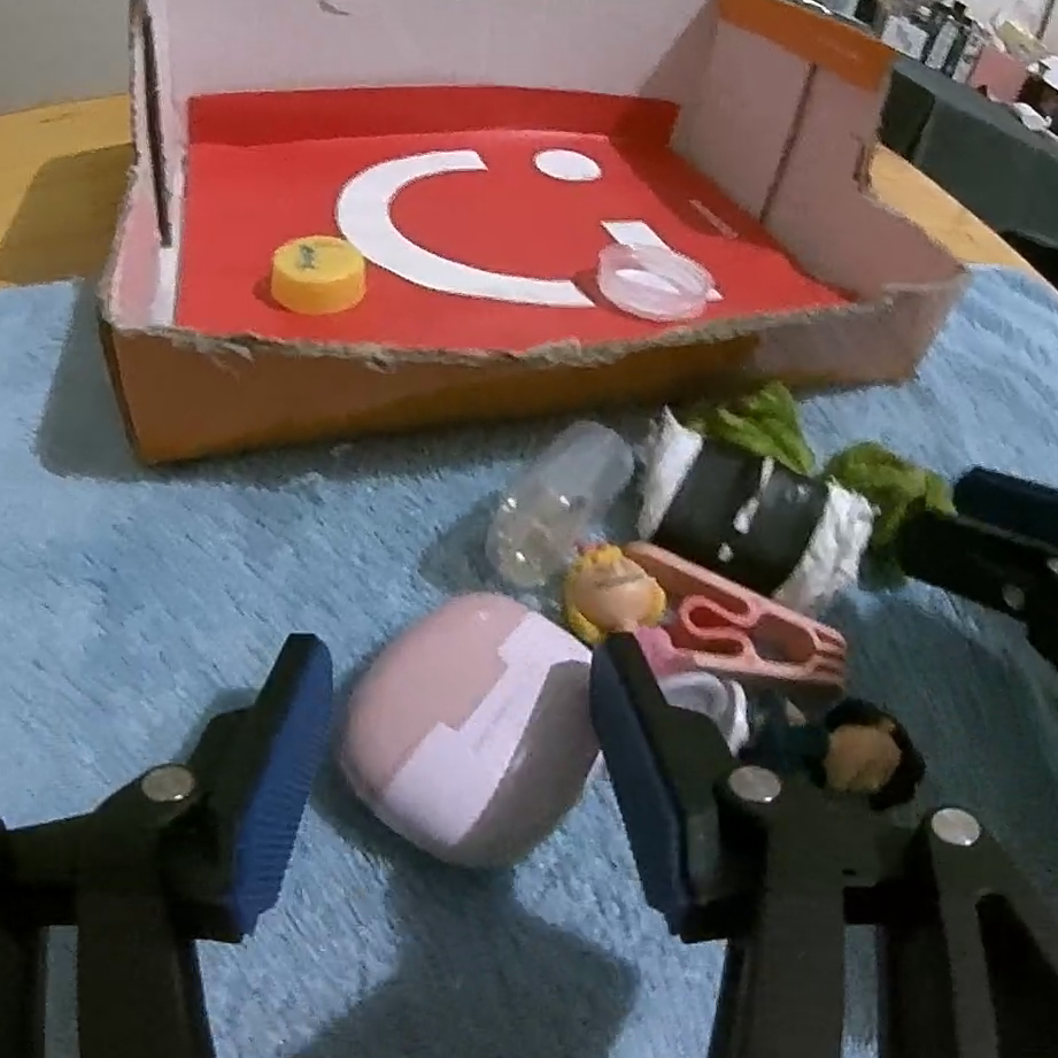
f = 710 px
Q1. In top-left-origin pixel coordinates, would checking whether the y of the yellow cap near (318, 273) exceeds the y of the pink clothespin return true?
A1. no

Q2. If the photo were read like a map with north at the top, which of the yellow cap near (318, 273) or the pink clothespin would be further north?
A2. the yellow cap

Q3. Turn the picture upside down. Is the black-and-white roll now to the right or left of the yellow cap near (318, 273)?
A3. left

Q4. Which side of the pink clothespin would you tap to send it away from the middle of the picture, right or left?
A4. left

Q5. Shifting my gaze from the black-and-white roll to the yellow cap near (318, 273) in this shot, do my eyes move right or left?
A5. left

